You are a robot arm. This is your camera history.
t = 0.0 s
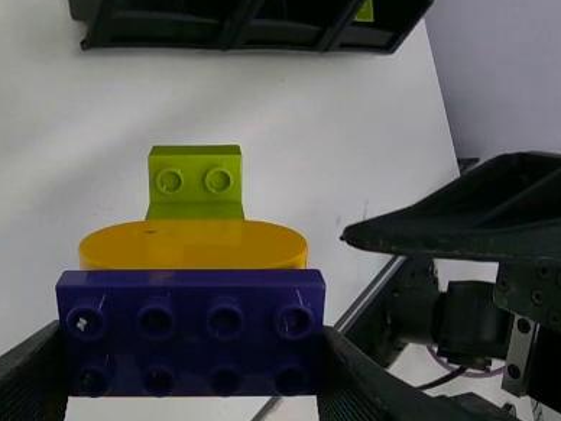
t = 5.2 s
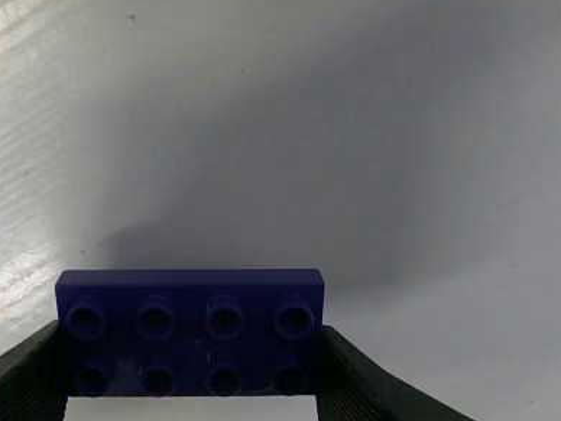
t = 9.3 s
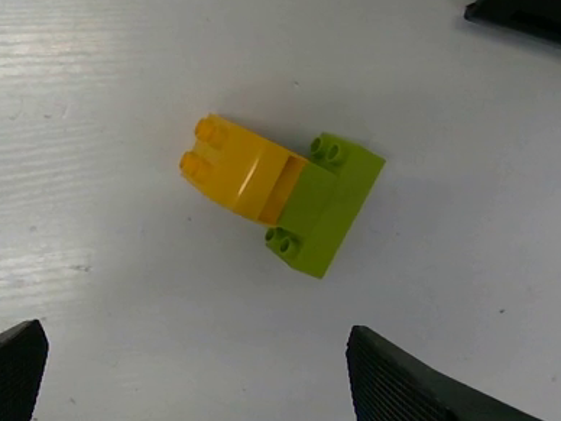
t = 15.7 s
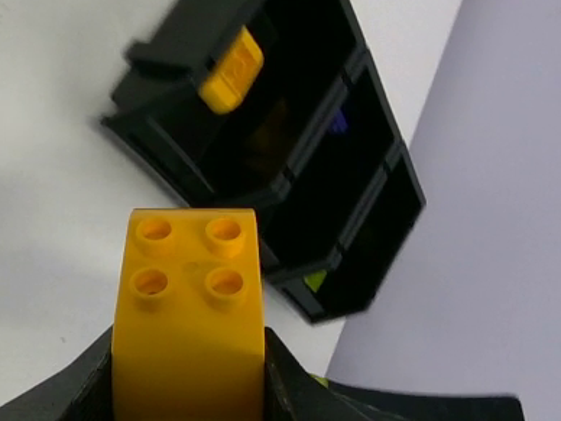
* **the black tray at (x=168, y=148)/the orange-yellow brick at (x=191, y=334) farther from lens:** the black tray
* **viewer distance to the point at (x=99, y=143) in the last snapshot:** 38 cm
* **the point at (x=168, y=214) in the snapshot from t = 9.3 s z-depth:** 28 cm
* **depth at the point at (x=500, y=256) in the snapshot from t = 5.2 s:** 17 cm
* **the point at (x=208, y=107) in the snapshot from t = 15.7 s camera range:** 45 cm
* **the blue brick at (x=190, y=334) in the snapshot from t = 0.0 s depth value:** 13 cm
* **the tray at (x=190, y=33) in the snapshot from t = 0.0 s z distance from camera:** 41 cm
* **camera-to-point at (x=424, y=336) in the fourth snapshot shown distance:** 73 cm
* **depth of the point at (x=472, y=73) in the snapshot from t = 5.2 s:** 15 cm
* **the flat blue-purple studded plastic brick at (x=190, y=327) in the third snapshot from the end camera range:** 13 cm
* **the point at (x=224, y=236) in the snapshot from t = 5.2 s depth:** 15 cm
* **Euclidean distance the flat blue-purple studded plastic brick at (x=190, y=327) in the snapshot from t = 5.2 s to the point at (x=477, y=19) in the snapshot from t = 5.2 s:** 10 cm
